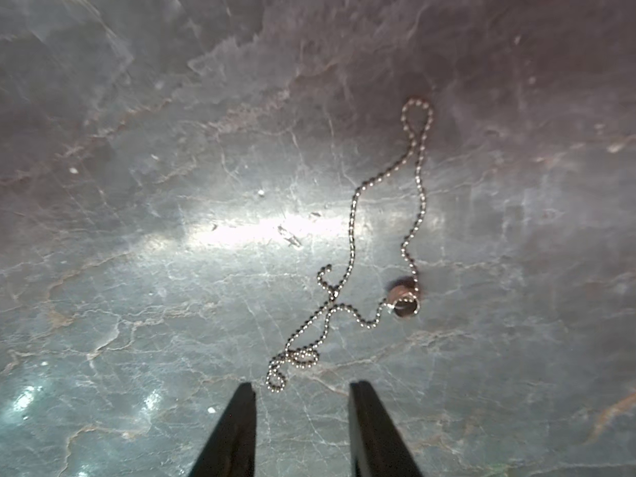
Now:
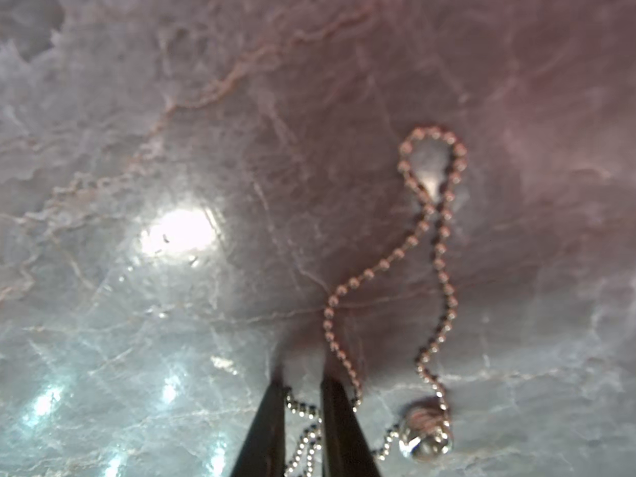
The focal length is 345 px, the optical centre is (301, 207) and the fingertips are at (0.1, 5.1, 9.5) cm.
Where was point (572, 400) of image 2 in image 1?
[495, 290]
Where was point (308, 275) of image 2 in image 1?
[347, 178]
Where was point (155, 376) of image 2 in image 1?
[244, 241]
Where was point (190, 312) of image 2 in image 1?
[277, 195]
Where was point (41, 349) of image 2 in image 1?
[182, 213]
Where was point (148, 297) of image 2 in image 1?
[256, 182]
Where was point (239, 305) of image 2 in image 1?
[305, 194]
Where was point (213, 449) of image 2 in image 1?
[264, 308]
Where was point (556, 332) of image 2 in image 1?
[482, 234]
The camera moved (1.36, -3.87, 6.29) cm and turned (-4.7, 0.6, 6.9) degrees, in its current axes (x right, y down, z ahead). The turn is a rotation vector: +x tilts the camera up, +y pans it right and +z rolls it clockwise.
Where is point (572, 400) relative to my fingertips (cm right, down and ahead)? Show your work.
Match in image 1: (495, 290)
Lens distortion: small
Without the rotation = (495, 290) rotated by (4.7, -0.6, -6.9) degrees = (494, 237)
Shift in y = 237 - 400 = -163 px
Pixels from centre = 237 - 207 = 30 px
Depth = (focal length * move down - pixels from centre * move ahead) / shift = (345 * (-3.87) - 30 * 6.29) / (-163) = (-1335.15 - 188.7) / (-163) = -1523.85 / (-163) = 9.3 cm
Right of the camera ≈ 7.3 cm
Down from the camera ≈ 4.9 cm
From the fingertips = (right, down, depth) - fingertips = (7.3, 4.9, 9.3) - (0.1, 5.1, 9.5) = (7.2, -0.2, -0.2) cm
Between the fingers? no
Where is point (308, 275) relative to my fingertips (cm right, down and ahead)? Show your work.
Match in image 1: (347, 178)
Lens distortion: small
Without the rotation = (347, 178) rotated by (4.7, -0.6, -6.9) degrees = (338, 144)
Shift in y = 144 - 275 = -131 px
Pixels from centre = 144 - 207 = -63 px
Depth = (focal length * move down - pixels from centre * move ahead) / shift = (345 * (-3.87) - (-63) * 6.29) / (-131) = (-1335.15 - (-396.27)) / (-131) = -938.88 / (-131) = 7.2 cm
Right of the camera = (x - centre x) * depth / focal length = (308 - 301) * 7.2 / 345 = 0.1 cm
Down from the camera = (y - centre y) * depth / focal length = (275 - 207) * 7.2 / 345 = 1.4 cm
From the fingertips = (right, down, depth) - fingertips = (0.1, 1.4, 7.2) - (0.1, 5.1, 9.5) = (0.0, -3.7, -2.3) cm
Between the fingers? no
